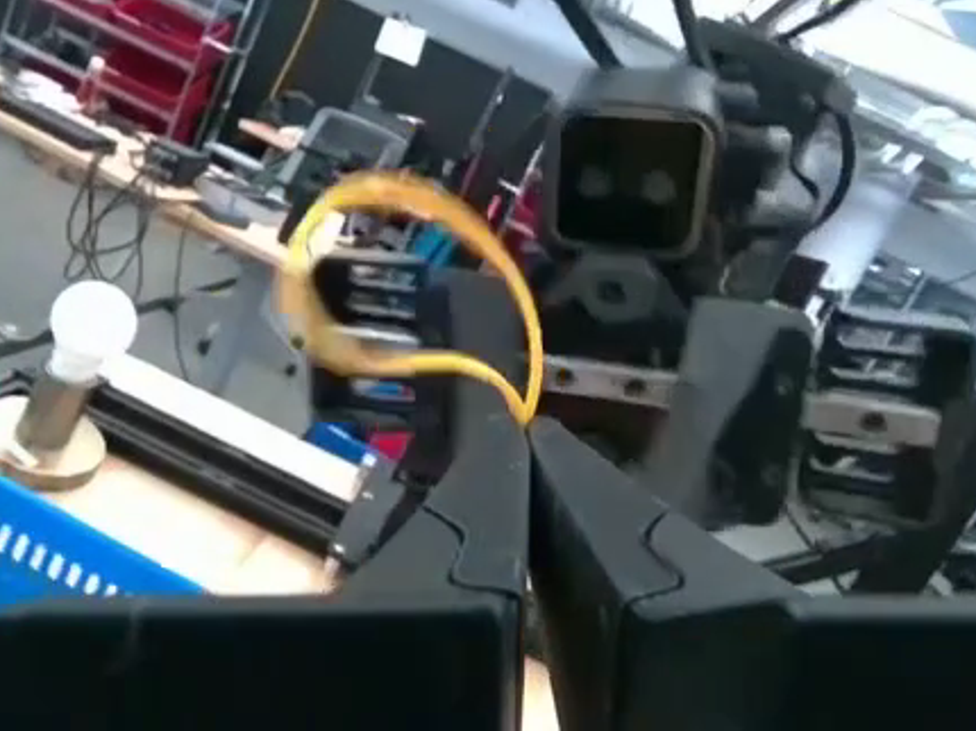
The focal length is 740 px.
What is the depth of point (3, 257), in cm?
285.2
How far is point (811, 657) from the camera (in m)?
0.035
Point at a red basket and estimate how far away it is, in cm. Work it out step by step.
Location: (171, 28)
Edges: (116, 17), (220, 50)
Apparent span = √((220 − 116)² + (50 − 17)²) = 109 px
True span ≈ 61.8 cm
Depth = focal length × true span ÷ apparent span = 740 × 61.8 ÷ 109 = 419.6 cm
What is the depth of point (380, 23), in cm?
454.7
